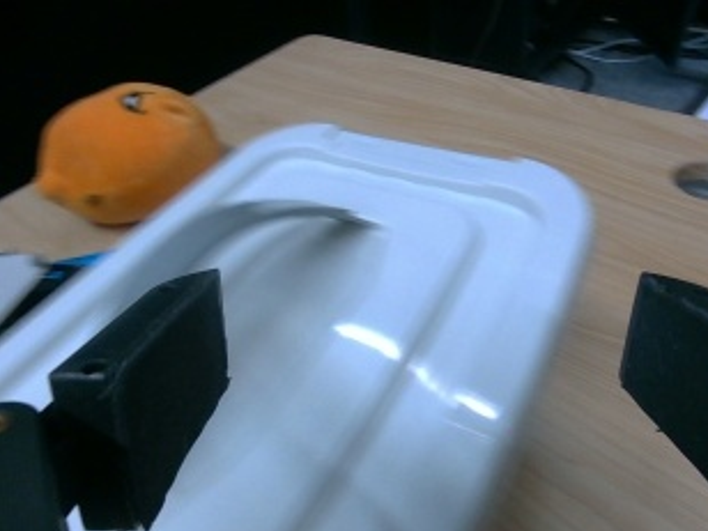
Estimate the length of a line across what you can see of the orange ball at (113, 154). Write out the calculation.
Physical size ≈ 14.1 cm
Edge pixels: (55, 200), (186, 99)
Apparent size = √((186 − 55)² + (200 − 99)²) = 165 px
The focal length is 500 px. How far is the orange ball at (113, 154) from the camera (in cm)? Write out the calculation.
Distance from the camera = focal length × physical size / apparent size = 500 × 14.1 / 165 = 42.7 cm
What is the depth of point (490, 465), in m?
0.128
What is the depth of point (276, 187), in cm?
22.8
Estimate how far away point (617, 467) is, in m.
0.242
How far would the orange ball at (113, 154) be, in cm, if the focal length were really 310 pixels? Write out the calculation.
Distance from the camera = focal length × physical size / apparent size = 310 × 14.1 / 165 = 26.5 cm
